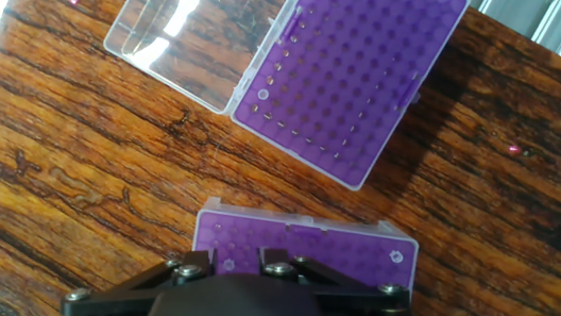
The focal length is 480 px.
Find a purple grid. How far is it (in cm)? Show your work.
Position in the image: (345, 66)
Opposite edges: (289, 23), (413, 95)
Apparent size = √((413 - 289)² + (95 - 23)²) = 143 px
Actual size ≈ 7.8 cm
Depth = focal length × actual size / apparent size = 480 × 7.8 / 143 = 26.2 cm
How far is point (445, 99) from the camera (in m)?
0.305
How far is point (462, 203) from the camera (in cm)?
30.7
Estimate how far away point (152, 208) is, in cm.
30.9
